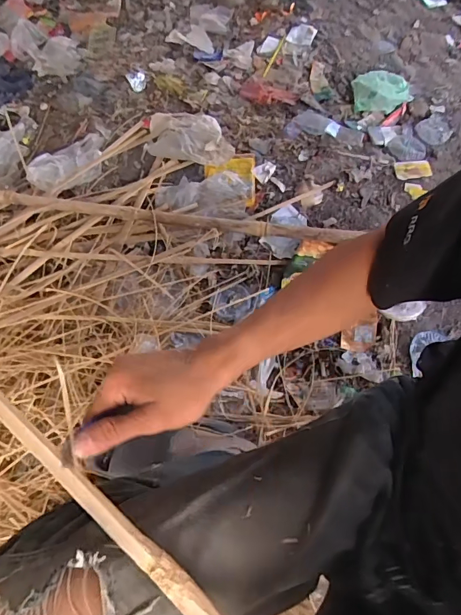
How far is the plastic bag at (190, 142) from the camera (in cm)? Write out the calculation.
Endpoints: (149, 136), (234, 148)
Actual span ≈ 22.6 cm
Span in the image = √((234 − 149)² + (148 − 136)²) = 86 px
Focal length ≈ 420 px
Depth = focal length × actual span / span in the image = 420 × 22.6 / 86 = 110.4 cm
